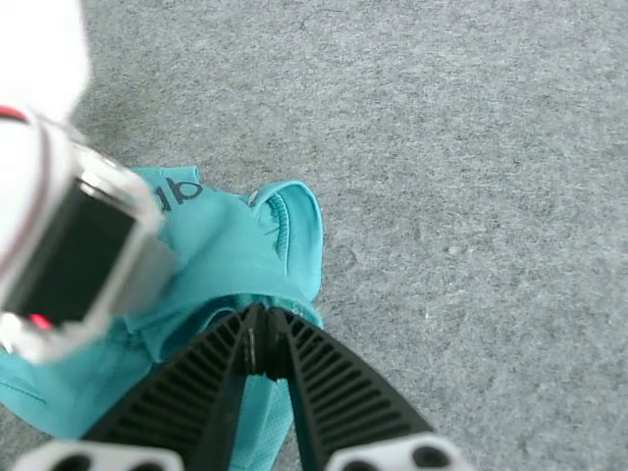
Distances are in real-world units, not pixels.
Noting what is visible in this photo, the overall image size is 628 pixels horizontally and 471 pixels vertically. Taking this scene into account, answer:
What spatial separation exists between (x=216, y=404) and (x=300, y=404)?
1.7 cm

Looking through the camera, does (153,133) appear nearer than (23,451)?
No

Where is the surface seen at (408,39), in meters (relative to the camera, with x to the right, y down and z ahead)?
(0.058, -0.132, 0.300)

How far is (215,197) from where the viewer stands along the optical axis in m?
0.185

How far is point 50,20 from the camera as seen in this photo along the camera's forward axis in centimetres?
35.2

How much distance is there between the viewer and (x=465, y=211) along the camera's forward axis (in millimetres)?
229

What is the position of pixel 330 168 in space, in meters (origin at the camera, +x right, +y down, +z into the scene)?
(0.004, -0.038, 0.251)

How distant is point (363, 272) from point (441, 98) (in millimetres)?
127

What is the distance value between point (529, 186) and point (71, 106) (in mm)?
291

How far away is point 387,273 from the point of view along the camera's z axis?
0.705 feet

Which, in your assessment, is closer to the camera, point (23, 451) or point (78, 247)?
point (78, 247)

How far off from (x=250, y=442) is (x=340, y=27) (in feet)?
0.895

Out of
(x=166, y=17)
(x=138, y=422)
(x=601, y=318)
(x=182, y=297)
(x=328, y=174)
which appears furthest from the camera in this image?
(x=166, y=17)

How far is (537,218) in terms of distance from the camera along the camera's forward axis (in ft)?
0.734

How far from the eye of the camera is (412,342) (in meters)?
0.197

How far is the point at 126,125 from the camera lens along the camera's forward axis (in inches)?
11.15

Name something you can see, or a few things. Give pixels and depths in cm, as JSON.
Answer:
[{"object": "teal shirt", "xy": [230, 250], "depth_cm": 16.6}]

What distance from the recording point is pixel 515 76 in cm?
27.5
